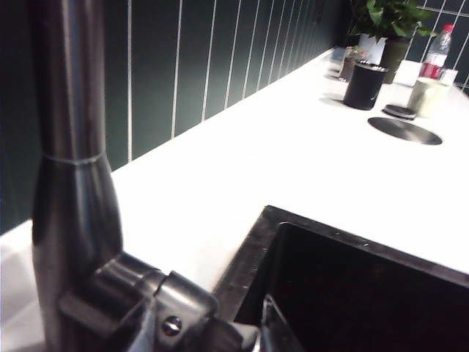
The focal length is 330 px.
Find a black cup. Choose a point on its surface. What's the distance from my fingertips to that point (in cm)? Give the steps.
Where the fingertips would meet: at (208, 310), depth ≈ 9.5 cm
Black cup: at (364, 86), depth ≈ 81.2 cm
Ahead = object depth - fingertip depth = 81.2 - 9.5 = 71.7 cm
Right of the fingertips ≈ 31.0 cm
Down from the fingertips ≈ -25.8 cm
Total distance = √(ahead² + right² + down²) = √(71.7² + 31.0² + (-25.8)²) = 82.3 cm
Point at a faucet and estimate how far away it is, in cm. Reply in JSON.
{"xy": [74, 184], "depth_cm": 13.9}
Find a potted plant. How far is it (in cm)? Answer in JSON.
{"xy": [388, 22], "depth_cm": 142.4}
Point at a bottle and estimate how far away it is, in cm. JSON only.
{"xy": [440, 51], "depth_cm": 103.7}
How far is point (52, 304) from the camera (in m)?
0.157
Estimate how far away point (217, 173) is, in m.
0.452
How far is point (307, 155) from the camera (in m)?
0.561
